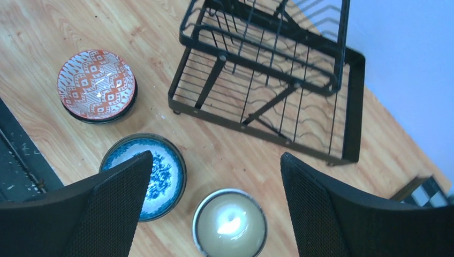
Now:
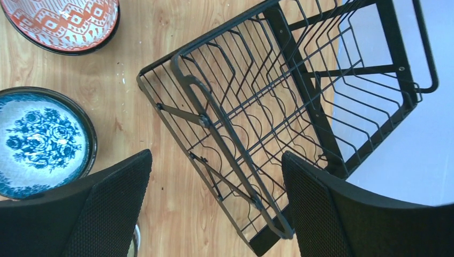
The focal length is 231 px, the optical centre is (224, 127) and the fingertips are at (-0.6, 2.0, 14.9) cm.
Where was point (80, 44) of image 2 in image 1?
[122, 107]
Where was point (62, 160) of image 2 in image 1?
[165, 183]
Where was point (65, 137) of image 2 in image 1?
[156, 168]
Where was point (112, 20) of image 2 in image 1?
[130, 79]
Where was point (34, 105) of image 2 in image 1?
[128, 153]
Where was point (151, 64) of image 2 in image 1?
[170, 88]
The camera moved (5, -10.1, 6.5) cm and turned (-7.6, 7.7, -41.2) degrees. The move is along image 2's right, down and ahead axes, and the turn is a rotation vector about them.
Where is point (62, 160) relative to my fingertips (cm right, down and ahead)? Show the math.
Same point in image 1: (165, 183)
Lens distortion: small
Corrected for the turn = (165, 183) rotated by (7.6, -7.7, 41.2) degrees = (121, 91)
Parallax in y = 91 − 160 = -69 px
Pixels from centre = 91 − 127 = -36 px
Depth = (focal length × move down − pixels from centre × move ahead) / parallax = (231 × (-10.1) − (-36) × 6.5) / (-69) = (-2333.1 − (-234)) / (-69) = -2099.1 / (-69) = 30.4 cm
Right of the camera ≈ -21.7 cm
Down from the camera ≈ 4.4 cm
Offset = (right, down, depth) − fingertips = (-21.7, 4.4, 30.4) − (-0.6, 2.0, 14.9) = (-21.1, 2.4, 15.5) cm
Between the fingers? no
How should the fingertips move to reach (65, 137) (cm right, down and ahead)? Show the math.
Same point in image 1: (156, 168)
Lens distortion: small
Corrected for the turn = (156, 168) rotated by (7.6, -7.7, 41.2) degrees = (123, 72)
Parallax in y = 72 − 137 = -65 px
Pixels from centre = 72 − 127 = -55 px
Depth = (focal length × move down − pixels from centre × move ahead) / parallax = (231 × (-10.1) − (-55) × 6.5) / (-65) = (-2333.1 − (-357.5)) / (-65) = -1975.6 / (-65) = 30.4 cm
Right of the camera ≈ -21.3 cm
Down from the camera ≈ 1.4 cm
Offset = (right, down, depth) − fingertips = (-21.3, 1.4, 30.4) − (-0.6, 2.0, 14.9) = (-20.7, -0.6, 15.5) cm
Between the fingers? no
